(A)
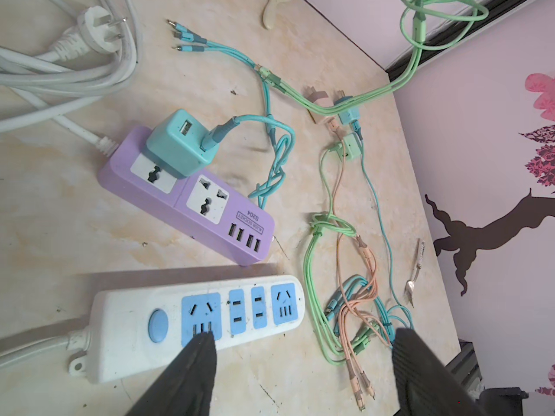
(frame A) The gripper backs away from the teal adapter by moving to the right.
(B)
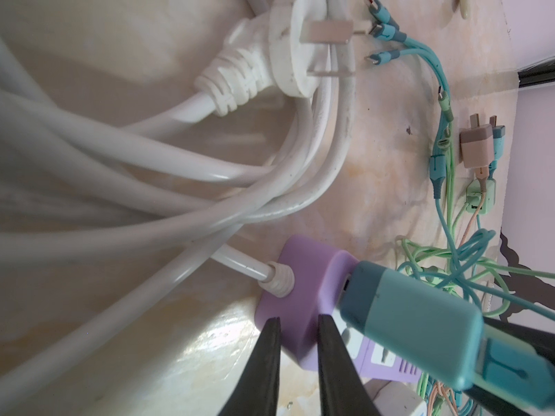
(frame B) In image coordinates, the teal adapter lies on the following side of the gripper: right.
